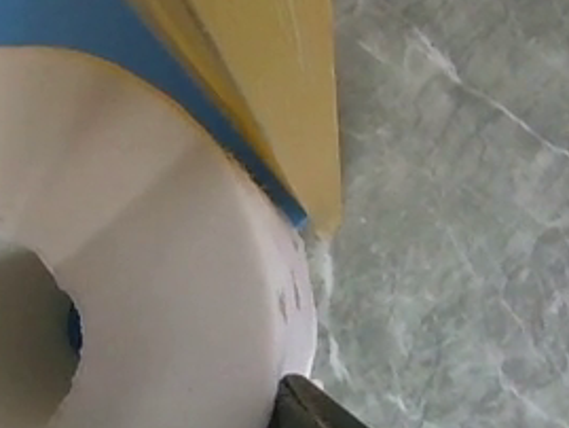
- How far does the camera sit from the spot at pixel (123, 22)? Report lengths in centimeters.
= 25.9
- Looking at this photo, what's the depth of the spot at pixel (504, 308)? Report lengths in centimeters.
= 38.5
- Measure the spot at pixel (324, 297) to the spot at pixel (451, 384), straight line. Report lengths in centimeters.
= 6.8
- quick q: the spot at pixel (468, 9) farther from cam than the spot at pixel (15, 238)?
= Yep.
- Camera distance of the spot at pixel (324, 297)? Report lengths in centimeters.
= 39.0
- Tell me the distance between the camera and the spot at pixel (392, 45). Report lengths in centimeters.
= 39.9
